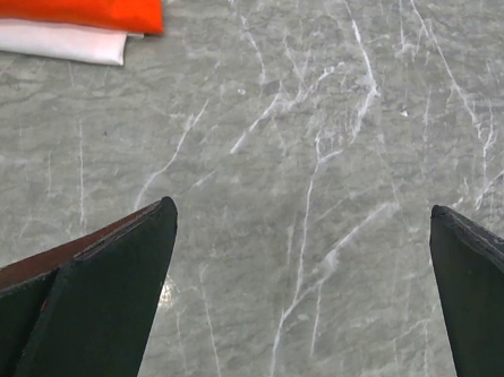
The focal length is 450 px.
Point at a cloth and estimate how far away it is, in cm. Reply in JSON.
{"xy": [69, 42], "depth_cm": 37.7}
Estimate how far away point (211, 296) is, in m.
0.347
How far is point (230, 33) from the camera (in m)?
0.453
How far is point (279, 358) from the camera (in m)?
0.345
